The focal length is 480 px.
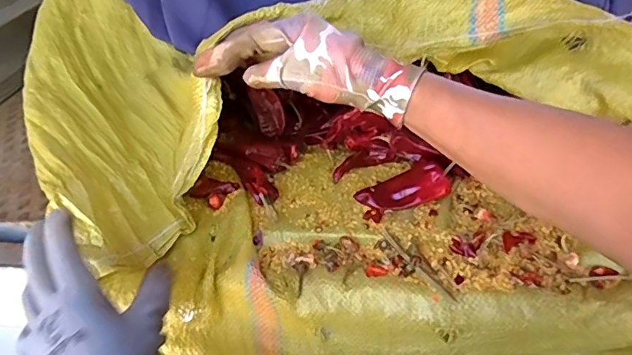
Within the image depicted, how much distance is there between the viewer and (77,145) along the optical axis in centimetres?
51.3

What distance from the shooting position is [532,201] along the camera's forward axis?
330 millimetres

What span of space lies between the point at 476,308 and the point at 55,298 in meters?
0.326

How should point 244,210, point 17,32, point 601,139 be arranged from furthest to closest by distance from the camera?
point 17,32 → point 244,210 → point 601,139

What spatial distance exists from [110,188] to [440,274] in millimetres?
333

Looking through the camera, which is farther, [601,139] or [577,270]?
[577,270]

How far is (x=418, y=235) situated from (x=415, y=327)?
0.278 feet

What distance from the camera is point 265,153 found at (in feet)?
1.759

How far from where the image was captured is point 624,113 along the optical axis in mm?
492

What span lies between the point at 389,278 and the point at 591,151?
0.200 meters

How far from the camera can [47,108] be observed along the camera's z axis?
535mm

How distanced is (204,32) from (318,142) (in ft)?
0.638

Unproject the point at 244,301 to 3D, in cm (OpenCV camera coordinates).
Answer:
(-6.7, 11.7, 45.6)

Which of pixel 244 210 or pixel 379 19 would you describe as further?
pixel 244 210

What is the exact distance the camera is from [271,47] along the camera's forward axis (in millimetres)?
367

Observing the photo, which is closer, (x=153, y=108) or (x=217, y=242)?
(x=217, y=242)

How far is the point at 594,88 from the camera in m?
0.498

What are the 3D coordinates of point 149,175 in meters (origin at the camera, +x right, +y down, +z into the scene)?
(-0.183, -0.002, 0.526)

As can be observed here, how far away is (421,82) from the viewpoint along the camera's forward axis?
358 millimetres

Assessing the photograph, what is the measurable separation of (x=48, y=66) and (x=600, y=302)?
0.626m

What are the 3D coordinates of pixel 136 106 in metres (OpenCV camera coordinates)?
(-0.215, -0.084, 0.573)

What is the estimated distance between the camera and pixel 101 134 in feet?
1.747

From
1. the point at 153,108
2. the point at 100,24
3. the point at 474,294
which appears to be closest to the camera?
the point at 474,294
